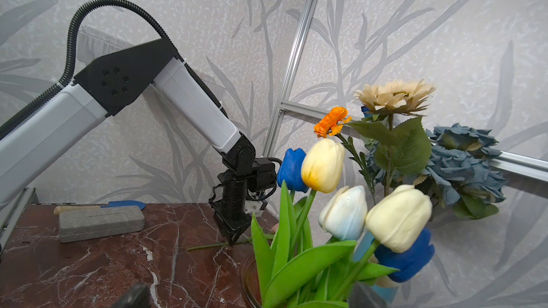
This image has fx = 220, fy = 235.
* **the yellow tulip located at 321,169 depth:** 19.0 cm
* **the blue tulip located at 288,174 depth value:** 21.2 cm
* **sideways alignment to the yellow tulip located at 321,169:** right: 6.6 cm
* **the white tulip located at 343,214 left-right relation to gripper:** right
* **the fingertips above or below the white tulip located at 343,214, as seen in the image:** below
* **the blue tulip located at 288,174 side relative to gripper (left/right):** right
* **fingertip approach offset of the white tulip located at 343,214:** 7.2 cm
